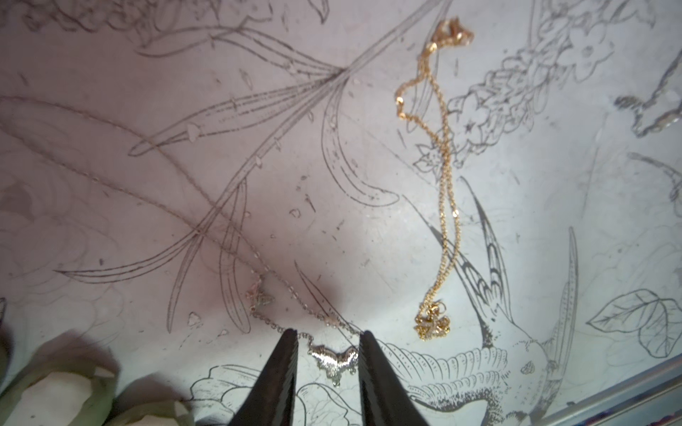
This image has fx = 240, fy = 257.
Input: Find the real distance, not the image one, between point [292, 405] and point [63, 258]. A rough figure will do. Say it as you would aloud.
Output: Eleven centimetres.
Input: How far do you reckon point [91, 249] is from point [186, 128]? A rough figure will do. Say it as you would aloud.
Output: Six centimetres.
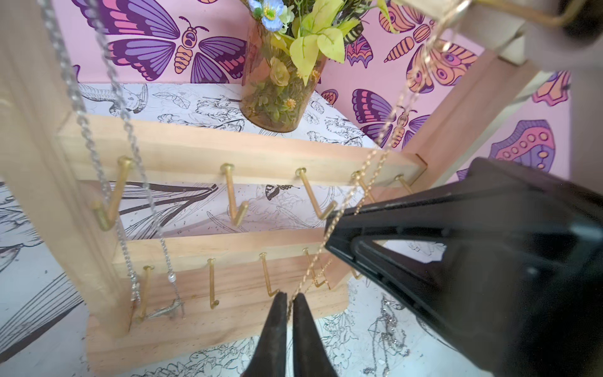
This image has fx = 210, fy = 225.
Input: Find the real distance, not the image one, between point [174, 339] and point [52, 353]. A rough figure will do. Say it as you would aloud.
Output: Eight centimetres.
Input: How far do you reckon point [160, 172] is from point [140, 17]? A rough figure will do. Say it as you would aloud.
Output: Forty-five centimetres.
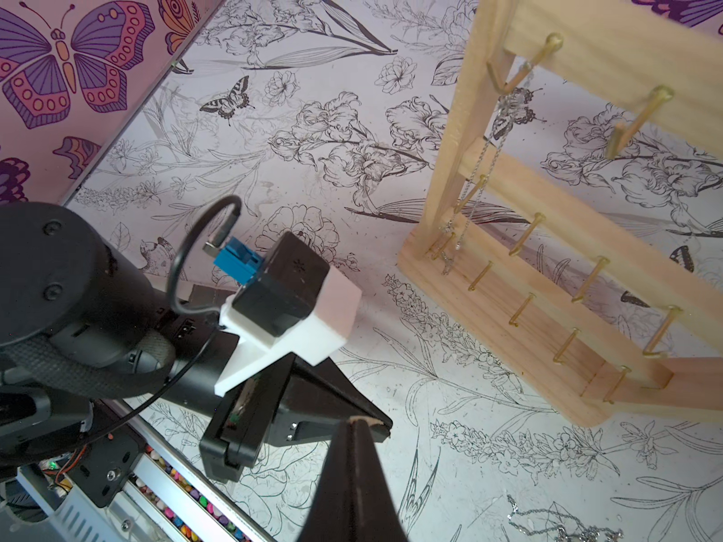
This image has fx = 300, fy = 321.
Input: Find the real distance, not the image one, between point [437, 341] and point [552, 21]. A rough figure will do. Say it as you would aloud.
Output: Twenty-eight centimetres.
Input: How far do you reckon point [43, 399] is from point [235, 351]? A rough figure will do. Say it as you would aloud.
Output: Ten centimetres.
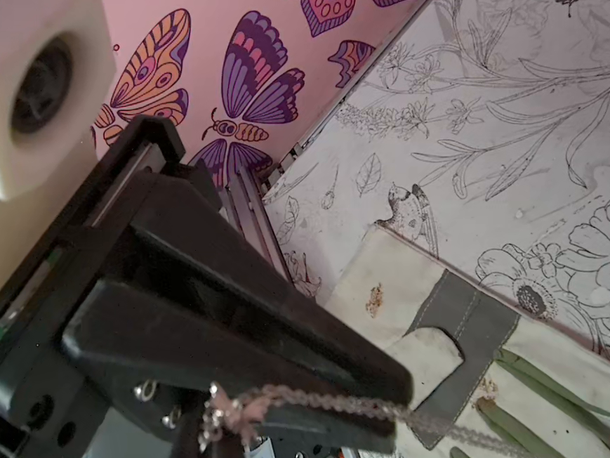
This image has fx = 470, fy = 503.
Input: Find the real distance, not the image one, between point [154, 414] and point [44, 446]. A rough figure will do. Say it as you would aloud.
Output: Three centimetres.
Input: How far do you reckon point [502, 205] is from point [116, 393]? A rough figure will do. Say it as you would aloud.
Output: Thirty-eight centimetres.
